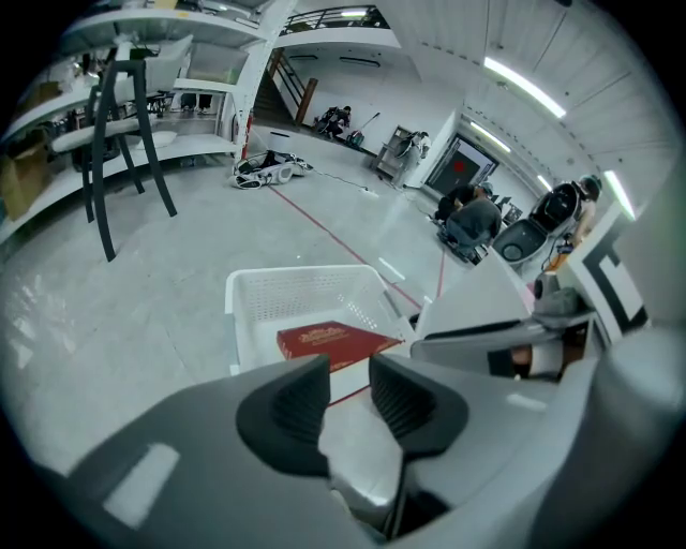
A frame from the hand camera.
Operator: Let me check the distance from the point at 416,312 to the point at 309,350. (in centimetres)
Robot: 60.4
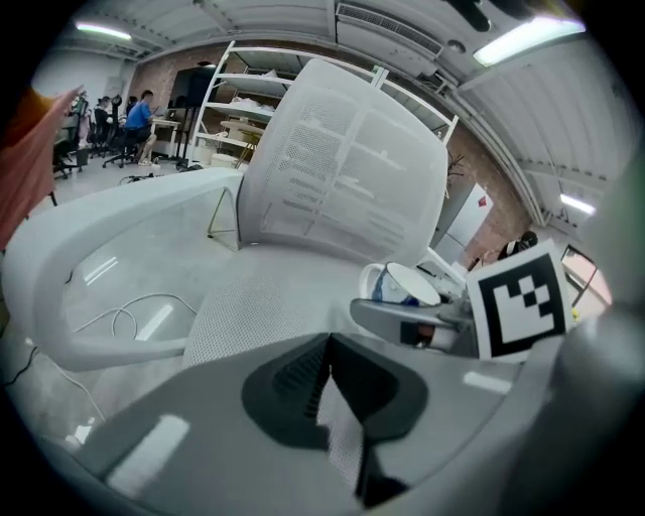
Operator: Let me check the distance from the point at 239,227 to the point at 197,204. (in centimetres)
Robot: 130.1
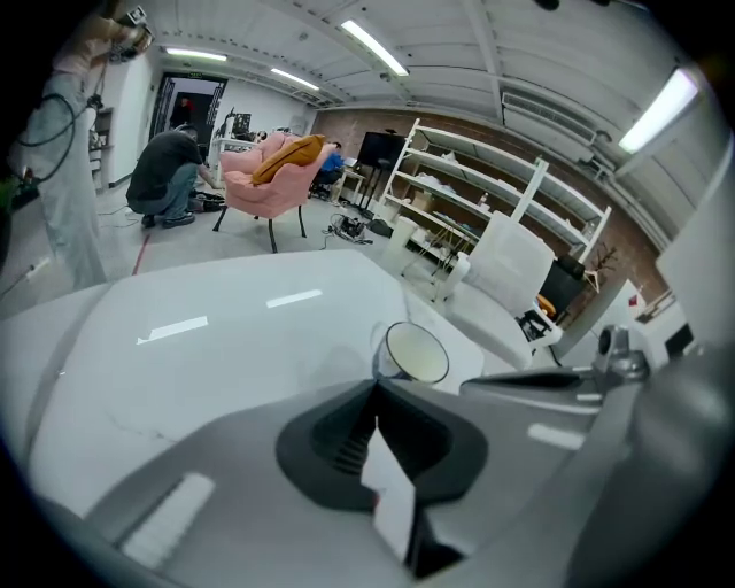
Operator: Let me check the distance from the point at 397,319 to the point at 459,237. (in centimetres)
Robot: 240.4
